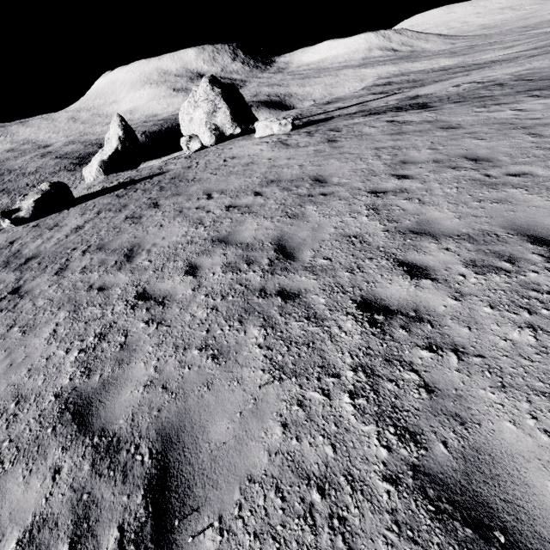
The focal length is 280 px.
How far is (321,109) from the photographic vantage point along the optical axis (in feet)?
142

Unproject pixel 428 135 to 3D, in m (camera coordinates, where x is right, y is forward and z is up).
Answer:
(5.52, 9.89, 5.02)

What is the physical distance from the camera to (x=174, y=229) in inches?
308

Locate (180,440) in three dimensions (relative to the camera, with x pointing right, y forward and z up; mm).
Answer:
(-985, 2854, -1717)

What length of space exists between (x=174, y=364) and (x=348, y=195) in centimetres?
567

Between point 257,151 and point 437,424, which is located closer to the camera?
point 437,424

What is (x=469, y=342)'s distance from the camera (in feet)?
10.1

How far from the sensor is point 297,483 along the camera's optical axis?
2355mm

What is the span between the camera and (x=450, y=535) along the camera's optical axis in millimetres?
1929

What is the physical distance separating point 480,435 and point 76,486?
379cm

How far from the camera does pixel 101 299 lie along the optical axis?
5.49 metres

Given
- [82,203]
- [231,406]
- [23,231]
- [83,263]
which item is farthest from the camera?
[82,203]

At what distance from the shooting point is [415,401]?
8.82 ft

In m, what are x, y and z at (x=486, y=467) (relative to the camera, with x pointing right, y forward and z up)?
(1.68, 2.18, -1.53)

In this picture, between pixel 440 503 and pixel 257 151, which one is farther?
pixel 257 151

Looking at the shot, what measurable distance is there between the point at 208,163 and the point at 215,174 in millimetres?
3506

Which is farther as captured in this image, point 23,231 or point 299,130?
point 299,130

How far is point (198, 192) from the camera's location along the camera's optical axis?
10648 millimetres

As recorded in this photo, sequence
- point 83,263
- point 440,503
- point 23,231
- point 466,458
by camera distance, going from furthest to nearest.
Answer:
point 23,231 → point 83,263 → point 466,458 → point 440,503

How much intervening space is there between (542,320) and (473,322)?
675 mm

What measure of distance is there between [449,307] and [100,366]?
191 inches

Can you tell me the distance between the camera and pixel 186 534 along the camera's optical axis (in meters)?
2.23

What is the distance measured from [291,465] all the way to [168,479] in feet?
3.86
